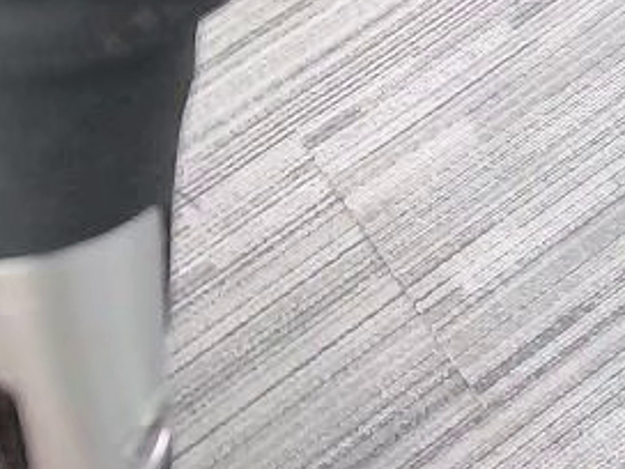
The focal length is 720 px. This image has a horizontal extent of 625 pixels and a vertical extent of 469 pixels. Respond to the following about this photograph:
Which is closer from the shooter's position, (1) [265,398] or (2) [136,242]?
(2) [136,242]

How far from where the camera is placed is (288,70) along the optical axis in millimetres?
667

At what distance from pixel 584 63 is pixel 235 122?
31.7 centimetres

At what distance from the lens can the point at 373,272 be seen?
0.598 meters

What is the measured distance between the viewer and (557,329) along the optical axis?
567 millimetres

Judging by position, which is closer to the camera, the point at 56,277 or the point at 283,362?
the point at 56,277

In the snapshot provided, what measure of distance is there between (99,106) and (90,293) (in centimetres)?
1.9

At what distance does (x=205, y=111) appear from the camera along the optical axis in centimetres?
66.3

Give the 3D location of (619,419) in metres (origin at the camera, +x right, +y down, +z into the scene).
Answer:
(0.225, 0.134, 0.544)

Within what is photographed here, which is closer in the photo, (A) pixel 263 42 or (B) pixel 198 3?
(B) pixel 198 3

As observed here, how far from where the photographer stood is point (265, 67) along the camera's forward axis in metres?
0.671

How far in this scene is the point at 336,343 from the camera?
0.586m

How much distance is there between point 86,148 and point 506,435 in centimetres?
53.5

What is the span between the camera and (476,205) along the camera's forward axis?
603 mm

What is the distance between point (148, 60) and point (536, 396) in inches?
21.28

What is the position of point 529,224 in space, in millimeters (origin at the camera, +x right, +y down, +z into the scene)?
(178, -9, 593)

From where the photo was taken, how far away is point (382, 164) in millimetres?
625

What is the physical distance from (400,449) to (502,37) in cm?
36.6

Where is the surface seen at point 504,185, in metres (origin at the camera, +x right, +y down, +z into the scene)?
(0.161, -0.042, 0.605)

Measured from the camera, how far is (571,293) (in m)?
0.573

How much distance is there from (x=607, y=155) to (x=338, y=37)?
0.860 feet
